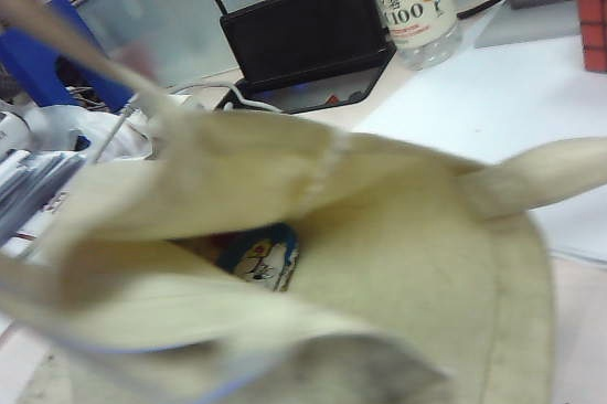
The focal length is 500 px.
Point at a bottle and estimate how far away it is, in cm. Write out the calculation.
Location: (423, 27)
Endpoints: (392, 36), (457, 22)
Size in pixels = sqrt((457 - 392)**2 + (36 - 22)**2) = 66 px
Physical size ~ 6.2 cm
Depth = focal length * physical size / size in pixels = 500 * 6.2 / 66 = 47.0 cm
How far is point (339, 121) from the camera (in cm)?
51.8
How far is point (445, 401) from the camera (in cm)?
24.8
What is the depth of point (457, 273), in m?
0.29
